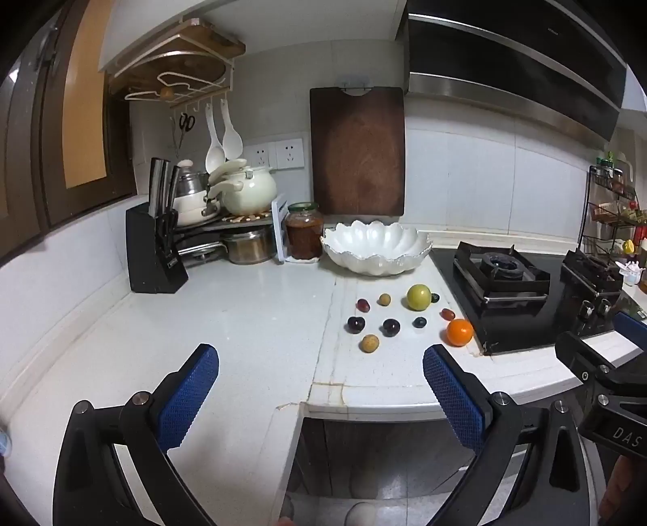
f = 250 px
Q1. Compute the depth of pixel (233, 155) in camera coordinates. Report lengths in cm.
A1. Roughly 61.8cm

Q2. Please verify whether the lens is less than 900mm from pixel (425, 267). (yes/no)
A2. Yes

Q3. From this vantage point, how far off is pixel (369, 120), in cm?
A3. Roughly 58.7cm

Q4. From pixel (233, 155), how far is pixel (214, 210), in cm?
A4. Roughly 16.5cm

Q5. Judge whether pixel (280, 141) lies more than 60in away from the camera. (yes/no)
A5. No

